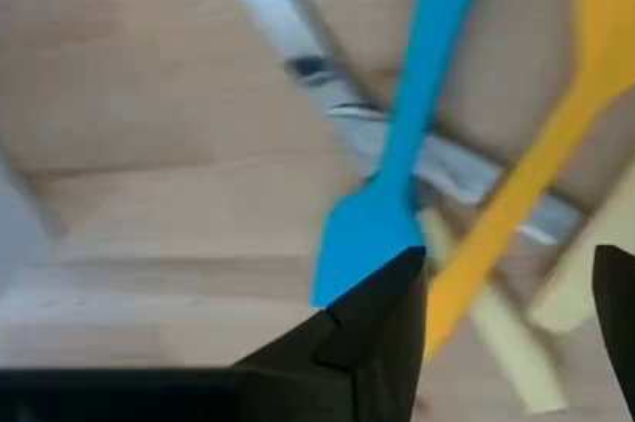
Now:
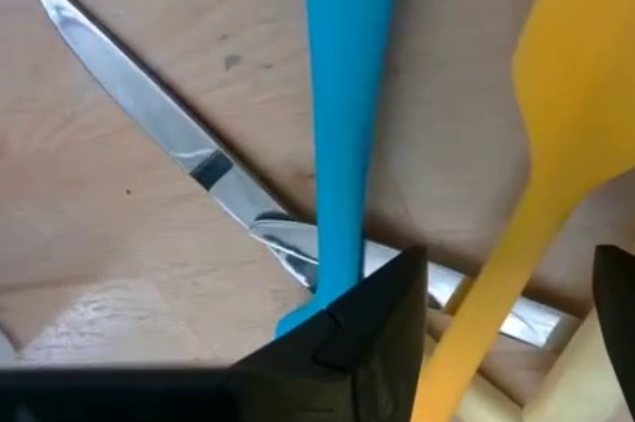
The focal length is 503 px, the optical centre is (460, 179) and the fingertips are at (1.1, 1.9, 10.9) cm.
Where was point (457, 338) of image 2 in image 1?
[479, 239]
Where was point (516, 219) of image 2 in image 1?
[550, 125]
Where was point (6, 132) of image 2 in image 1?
[127, 12]
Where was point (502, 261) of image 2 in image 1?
[530, 169]
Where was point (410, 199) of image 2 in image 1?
[465, 94]
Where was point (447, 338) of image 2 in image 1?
[471, 238]
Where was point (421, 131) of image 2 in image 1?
[489, 35]
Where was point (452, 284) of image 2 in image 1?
[488, 176]
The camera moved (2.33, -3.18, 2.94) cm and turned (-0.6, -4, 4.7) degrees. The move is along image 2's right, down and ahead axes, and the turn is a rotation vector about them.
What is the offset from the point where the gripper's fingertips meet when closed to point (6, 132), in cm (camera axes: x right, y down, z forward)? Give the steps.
In image 1: (127, 12)
Lens distortion: small
Without the rotation = (127, 12) rotated by (0.6, 4, -4.7) degrees = (162, 39)
Disparity in x = 162 − 6 = 156 px
Pixels from centre = 162 − 460 = -298 px
Depth = (focal length × move right − pixels from centre × move ahead) / disparity = (503 × 2.33 − (-298) × 2.94) / 156 = (1171.99 − (-876.12)) / 156 = 2048.11 / 156 = 13.1 cm
Right of the camera ≈ -12.0 cm
Down from the camera ≈ -1.2 cm
From the fingertips = (right, down, depth) − fingertips = (-12.0, -1.2, 13.1) − (1.1, 1.9, 10.9) = (-13.1, -3.1, 2.2) cm
Is that point where the fingertips would close? no
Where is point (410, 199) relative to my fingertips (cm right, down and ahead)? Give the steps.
In image 1: (465, 94)
Lens distortion: small
Without the rotation = (465, 94) rotated by (0.6, 4, -4.7) degrees = (493, 87)
Disparity in y = 87 − 199 = -112 px
Pixels from centre = 87 − 179 = -92 px
Depth = (focal length × move down − pixels from centre × move ahead) / disparity = (503 × (-3.18) − (-92) × 2.94) / (-112) = (-1599.54 − (-270.48)) / (-112) = -1329.06 / (-112) = 11.9 cm
Right of the camera = (x − centre x) × depth / focal length = (410 − 460) × 11.9 / 503 = -1.2 cm
Down from the camera = (y − centre y) × depth / focal length = (199 − 179) × 11.9 / 503 = 0.5 cm
From the fingertips = (right, down, depth) − fingertips = (-1.2, 0.5, 11.9) − (1.1, 1.9, 10.9) = (-2.3, -1.4, 1.0) cm
Is that point where the fingertips would close? maybe
